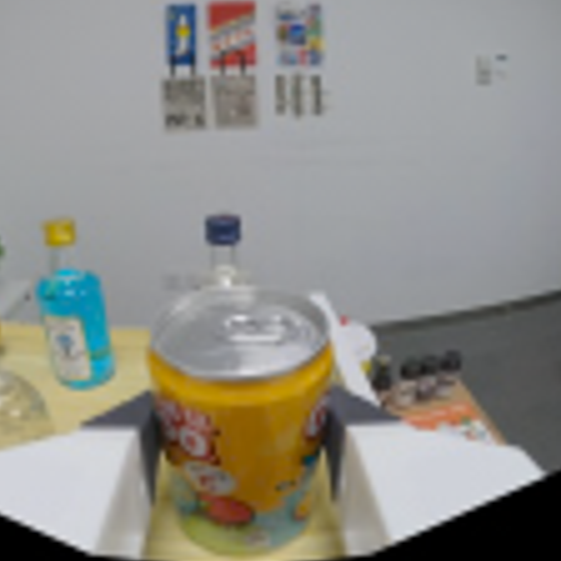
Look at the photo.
Work out how far the blue cap @ (x=222, y=227) is from the camera's viewpoint. -> 0.217m
Work out how far pixel (x=523, y=448) is from the camera's viewpoint. -> 1.426m
Work out how far the blue bottle @ (x=72, y=313) is from the camera's viewpoint. -> 0.215m
Work out how far pixel (x=197, y=67) is from the camera's viewpoint. -> 1.664m
Work out how far the floor @ (x=548, y=373) is from the camera's viewpoint. -> 1.828m
